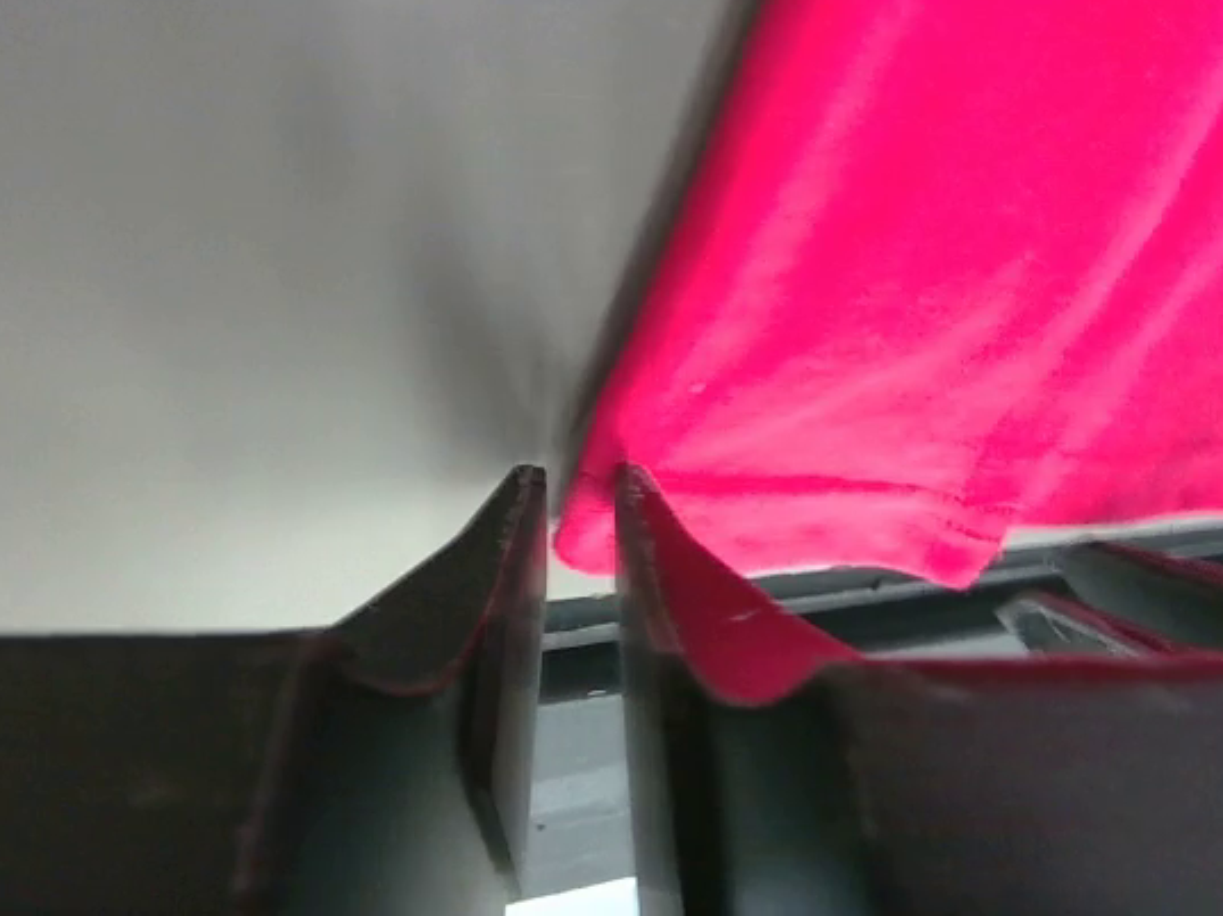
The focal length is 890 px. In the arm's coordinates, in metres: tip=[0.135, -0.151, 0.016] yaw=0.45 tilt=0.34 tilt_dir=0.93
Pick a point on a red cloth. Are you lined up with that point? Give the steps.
Red cloth: at (966, 299)
Spot straight below the gripper: (571, 470)
Gap right in the picture ≈ 0.069 m
Gap up in the picture ≈ 0.022 m
Picture right, in the arm's axes = (cos(yaw), sin(yaw)) = (cos(0.45), sin(0.45)) = (0.900, 0.435)
Picture up, in the arm's axes = (-sin(yaw), cos(yaw)) = (-0.435, 0.900)
Move = gap right × picture right + gap up × picture up = 0.069 × (0.900, 0.435) + 0.022 × (-0.435, 0.900) = (0.053, 0.050) m
New position = tip + move = (0.135, -0.151) + (0.053, 0.050) = (0.188, -0.101) m
Distance to move = √(0.053² + 0.050²) = 0.073 m
Lined up (within 0.02 m)? 0.073 ≥ 0.02, so no
